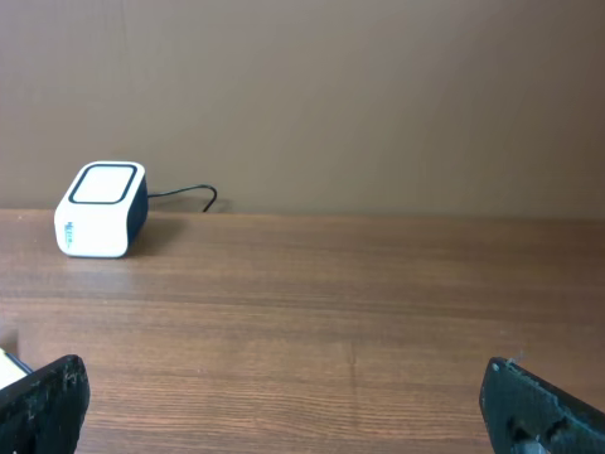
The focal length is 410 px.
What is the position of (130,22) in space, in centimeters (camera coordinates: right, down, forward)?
(-22.7, -27.0, 52.6)

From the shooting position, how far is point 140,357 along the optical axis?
347 mm

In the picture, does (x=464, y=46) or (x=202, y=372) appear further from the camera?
(x=464, y=46)

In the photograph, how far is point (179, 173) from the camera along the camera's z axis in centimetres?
61.4

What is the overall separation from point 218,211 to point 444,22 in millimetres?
412

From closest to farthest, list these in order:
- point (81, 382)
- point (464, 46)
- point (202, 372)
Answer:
1. point (81, 382)
2. point (202, 372)
3. point (464, 46)

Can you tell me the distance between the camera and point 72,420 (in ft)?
0.28

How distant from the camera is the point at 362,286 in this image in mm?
462

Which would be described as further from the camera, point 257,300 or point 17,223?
point 17,223

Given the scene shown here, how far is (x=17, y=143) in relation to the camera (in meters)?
0.59

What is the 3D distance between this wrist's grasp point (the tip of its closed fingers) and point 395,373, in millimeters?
278

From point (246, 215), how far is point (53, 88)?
326 millimetres

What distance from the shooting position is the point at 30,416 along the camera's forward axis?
0.07m

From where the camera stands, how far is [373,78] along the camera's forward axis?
22.19 inches

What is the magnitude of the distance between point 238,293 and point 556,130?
0.51 metres

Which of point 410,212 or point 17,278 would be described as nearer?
point 17,278

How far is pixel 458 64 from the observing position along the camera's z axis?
55.9cm

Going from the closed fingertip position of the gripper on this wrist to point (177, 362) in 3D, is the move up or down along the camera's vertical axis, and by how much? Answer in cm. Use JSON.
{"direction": "down", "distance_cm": 8.1}

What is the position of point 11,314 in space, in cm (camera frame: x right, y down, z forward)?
(-28.8, 8.7, 38.9)

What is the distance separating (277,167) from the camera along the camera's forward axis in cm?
61.3

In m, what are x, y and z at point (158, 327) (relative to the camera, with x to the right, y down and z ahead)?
(-0.138, 0.095, 0.383)

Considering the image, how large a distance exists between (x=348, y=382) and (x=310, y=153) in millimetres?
360

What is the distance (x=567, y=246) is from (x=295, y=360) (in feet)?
1.43

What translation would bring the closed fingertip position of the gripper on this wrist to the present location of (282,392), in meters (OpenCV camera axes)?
(-0.011, 0.096, 0.226)

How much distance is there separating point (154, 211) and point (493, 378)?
599mm

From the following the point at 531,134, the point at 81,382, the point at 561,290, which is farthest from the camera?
the point at 531,134

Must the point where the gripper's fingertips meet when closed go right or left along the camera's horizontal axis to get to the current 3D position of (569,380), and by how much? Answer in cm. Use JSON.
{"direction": "right", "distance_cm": 22.7}
